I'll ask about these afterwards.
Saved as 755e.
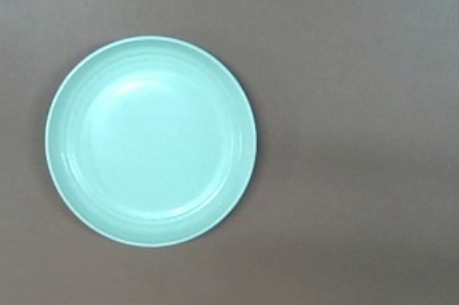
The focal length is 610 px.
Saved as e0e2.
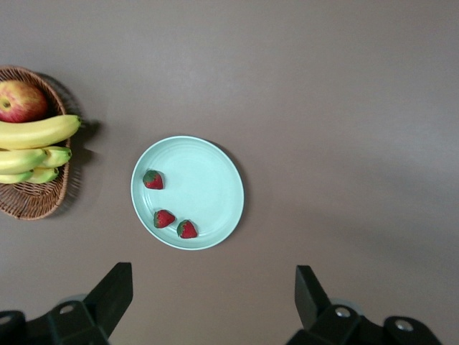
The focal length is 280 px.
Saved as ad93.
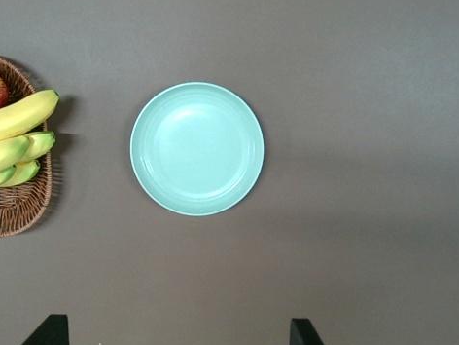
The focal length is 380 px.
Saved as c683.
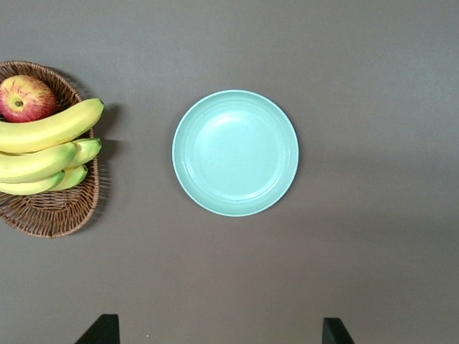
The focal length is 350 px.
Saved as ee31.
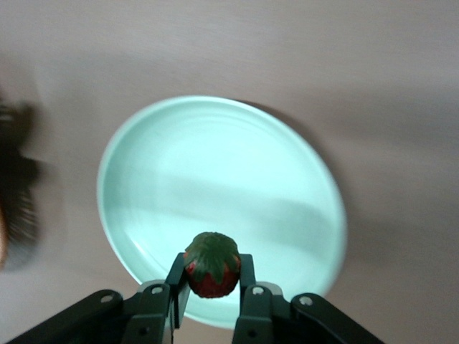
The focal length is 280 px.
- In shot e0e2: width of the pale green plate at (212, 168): 19.9 cm
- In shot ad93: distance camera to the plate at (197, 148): 57.9 cm
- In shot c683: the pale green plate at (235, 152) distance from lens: 56.2 cm
